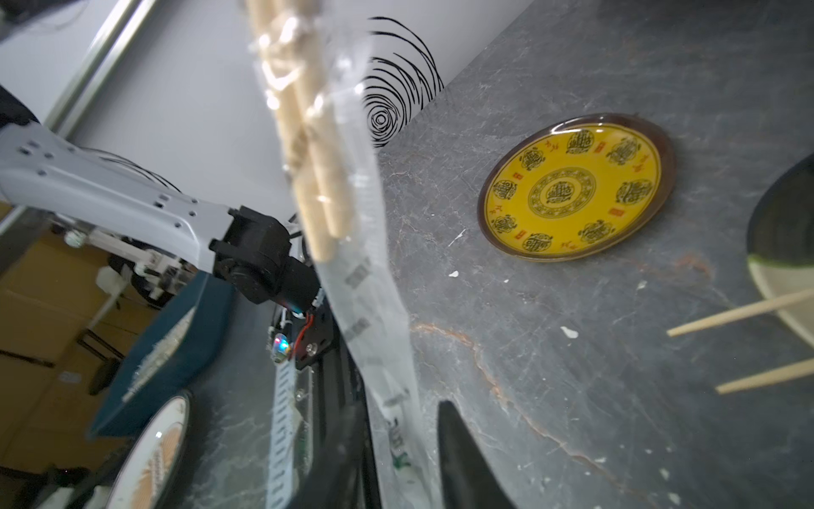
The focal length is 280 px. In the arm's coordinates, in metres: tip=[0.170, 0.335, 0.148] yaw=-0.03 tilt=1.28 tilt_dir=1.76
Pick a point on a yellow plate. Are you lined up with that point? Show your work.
Yellow plate: at (581, 184)
Where the gripper would land if lowered vertically: (400, 415)
Error right in the picture ~ 0.103 m
Error up in the picture ~ 0.187 m
Picture right, in the arm's axes = (cos(yaw), sin(yaw)) = (cos(-0.03), sin(-0.03)) = (1.000, -0.030)
Picture up, in the arm's axes = (-sin(yaw), cos(yaw)) = (0.030, 1.000)
Move = error right * picture right + error up * picture up = 0.103 * (1.000, -0.030) + 0.187 * (0.030, 1.000) = (0.109, 0.184) m
Goal = tip + move = (0.170, 0.335) + (0.109, 0.184) = (0.279, 0.519) m
Length of the move = sqrt(0.109**2 + 0.184**2) = 0.214 m
Lined up (within 0.02 m)? 0.214 >= 0.02, so no
